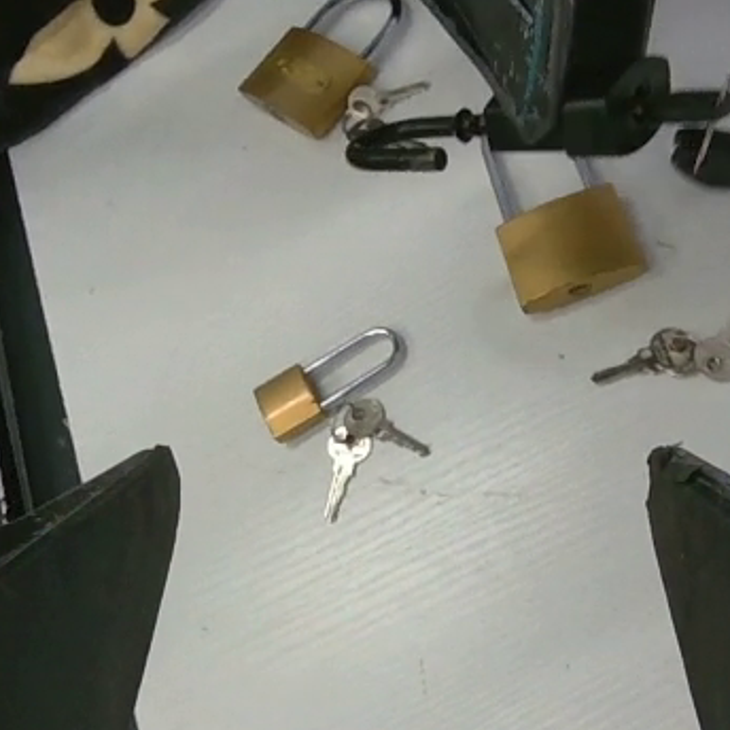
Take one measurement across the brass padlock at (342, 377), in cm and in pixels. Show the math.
Actual span ≈ 7.3 cm
Endpoints: (263, 417), (403, 347)
Span in the image = √((403 − 263)² + (417 − 347)²) = 157 px
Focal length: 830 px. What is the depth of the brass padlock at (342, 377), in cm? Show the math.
Depth = focal length × actual span / span in the image = 830 × 7.3 / 157 = 38.6 cm
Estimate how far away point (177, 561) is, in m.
0.39
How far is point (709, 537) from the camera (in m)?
0.12
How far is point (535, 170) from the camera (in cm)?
40.5
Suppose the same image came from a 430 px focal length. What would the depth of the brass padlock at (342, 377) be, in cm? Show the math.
Depth = focal length × actual span / span in the image = 430 × 7.3 / 157 = 20.0 cm
